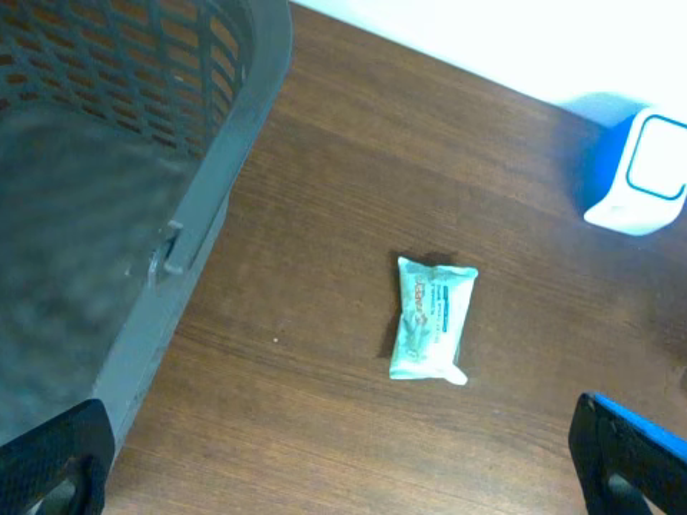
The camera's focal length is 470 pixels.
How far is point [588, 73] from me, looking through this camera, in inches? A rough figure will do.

21 inches.

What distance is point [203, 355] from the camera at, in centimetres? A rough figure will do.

46 centimetres.

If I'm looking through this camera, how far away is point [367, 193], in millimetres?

528 millimetres.

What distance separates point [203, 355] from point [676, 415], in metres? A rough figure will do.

0.54 metres.

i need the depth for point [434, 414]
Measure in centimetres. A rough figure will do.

49 centimetres.

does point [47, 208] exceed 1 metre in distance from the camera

Nope.

